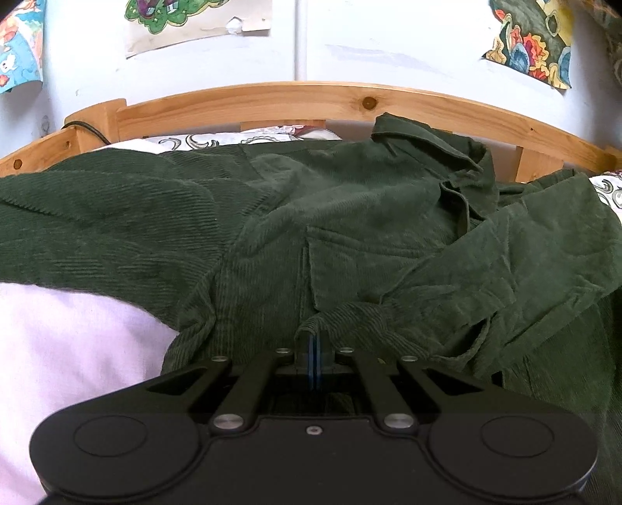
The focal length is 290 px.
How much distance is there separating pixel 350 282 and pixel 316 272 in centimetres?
3.0

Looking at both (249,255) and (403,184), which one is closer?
(249,255)

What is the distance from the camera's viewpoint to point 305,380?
3.95 inches

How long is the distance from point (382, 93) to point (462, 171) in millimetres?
154

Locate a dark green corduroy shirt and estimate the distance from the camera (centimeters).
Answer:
[350,218], 25.2 centimeters

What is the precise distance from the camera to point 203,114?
0.359 m

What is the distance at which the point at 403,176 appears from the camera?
325 millimetres

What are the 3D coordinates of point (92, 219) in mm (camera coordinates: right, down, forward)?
(-146, -34, 153)

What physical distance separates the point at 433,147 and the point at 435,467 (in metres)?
0.366

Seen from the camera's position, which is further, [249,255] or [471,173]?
[471,173]

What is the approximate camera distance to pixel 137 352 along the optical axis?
0.156m

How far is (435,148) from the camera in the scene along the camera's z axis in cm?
32.5

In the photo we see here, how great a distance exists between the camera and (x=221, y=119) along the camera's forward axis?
365 millimetres

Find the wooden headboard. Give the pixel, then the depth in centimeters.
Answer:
[311,97], 35.4 centimeters

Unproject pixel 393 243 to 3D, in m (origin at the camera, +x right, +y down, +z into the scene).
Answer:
(0.076, -0.026, 0.271)

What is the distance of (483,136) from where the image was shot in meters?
0.372

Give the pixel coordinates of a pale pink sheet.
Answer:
(70, 350)

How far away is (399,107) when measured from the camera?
14.12 inches

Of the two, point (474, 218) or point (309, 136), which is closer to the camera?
point (474, 218)

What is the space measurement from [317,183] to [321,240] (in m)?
0.091
